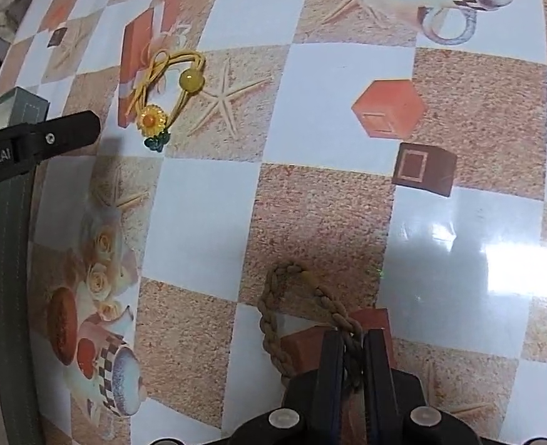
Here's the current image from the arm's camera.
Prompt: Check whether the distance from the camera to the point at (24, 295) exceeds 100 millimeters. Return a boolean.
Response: true

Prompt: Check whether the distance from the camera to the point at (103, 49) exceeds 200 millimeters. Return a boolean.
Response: true

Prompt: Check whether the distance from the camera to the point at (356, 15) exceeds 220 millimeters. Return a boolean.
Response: false

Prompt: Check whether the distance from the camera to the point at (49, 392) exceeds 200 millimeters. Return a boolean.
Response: true

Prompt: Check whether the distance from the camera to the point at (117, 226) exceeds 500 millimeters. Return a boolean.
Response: false

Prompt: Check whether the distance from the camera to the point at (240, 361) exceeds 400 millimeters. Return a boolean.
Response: false

